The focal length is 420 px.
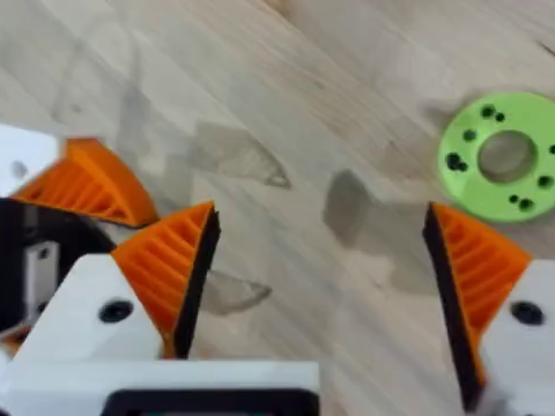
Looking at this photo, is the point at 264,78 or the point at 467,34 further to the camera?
the point at 264,78

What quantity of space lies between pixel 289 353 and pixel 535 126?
279 millimetres

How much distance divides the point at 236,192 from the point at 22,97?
0.951 feet

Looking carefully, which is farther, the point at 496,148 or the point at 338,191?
the point at 338,191

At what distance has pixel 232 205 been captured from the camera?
39.8 cm

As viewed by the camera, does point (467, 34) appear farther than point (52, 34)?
No

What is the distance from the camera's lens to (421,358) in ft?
1.12

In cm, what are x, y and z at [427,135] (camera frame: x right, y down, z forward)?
(11.5, -5.6, 31.5)

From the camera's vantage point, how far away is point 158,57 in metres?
0.41

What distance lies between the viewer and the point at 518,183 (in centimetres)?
27.5

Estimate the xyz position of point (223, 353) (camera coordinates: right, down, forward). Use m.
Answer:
(-0.053, 0.144, 0.428)

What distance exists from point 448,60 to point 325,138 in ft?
0.36

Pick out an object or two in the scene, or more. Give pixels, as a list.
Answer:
- green ring (508, 156)

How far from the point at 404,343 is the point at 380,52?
0.24m

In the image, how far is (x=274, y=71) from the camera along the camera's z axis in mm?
362

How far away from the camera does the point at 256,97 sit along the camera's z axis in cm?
37.3

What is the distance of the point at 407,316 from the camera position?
13.46 inches

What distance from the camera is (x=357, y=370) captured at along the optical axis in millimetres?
368
